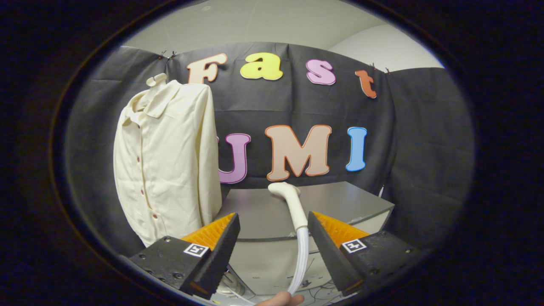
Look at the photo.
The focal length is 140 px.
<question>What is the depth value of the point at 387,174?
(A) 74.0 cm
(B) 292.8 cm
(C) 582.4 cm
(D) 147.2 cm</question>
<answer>(A)</answer>
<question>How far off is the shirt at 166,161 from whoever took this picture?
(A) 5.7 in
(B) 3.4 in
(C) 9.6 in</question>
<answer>(C)</answer>
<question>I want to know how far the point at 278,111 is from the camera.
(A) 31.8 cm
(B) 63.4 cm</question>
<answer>(B)</answer>
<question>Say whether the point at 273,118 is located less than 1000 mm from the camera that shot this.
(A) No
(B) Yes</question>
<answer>(B)</answer>
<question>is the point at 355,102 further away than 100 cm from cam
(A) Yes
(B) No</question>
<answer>(B)</answer>
